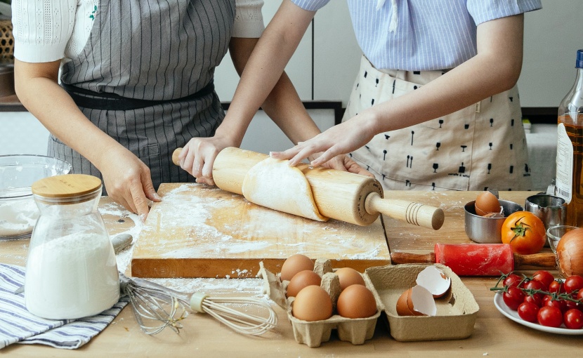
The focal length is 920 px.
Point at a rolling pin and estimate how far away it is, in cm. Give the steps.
Pixel: (328, 191)
Endpoints: (174, 151), (442, 220)
Span in pixels = sqrt((442 - 174)^2 + (220 - 151)^2) = 277 px
Actual span ≈ 42.5 cm
Distance = focal length * actual span / span in pixels = 920 * 42.5 / 277 = 141.2 cm
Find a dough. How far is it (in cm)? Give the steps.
Pixel: (280, 189)
Endpoints: (248, 172), (327, 217)
Span in pixels = sqrt((327 - 248)^2 + (217 - 172)^2) = 91 px
Actual span ≈ 14.7 cm
Distance = focal length * actual span / span in pixels = 920 * 14.7 / 91 = 148.6 cm
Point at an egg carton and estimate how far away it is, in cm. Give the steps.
Pixel: (385, 297)
Endpoints: (265, 293), (477, 309)
Span in pixels = sqrt((477 - 265)^2 + (309 - 293)^2) = 213 px
Actual span ≈ 26.1 cm
Distance = focal length * actual span / span in pixels = 920 * 26.1 / 213 = 112.7 cm
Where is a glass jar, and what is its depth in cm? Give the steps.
Pixel: (69, 251)
Endpoints: (69, 174), (71, 317)
Span in pixels = sqrt((71 - 69)^2 + (317 - 174)^2) = 143 px
Actual span ≈ 17.8 cm
Distance = focal length * actual span / span in pixels = 920 * 17.8 / 143 = 114.5 cm
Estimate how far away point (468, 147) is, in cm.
182.2
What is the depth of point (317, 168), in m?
1.499
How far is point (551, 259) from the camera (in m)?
1.296
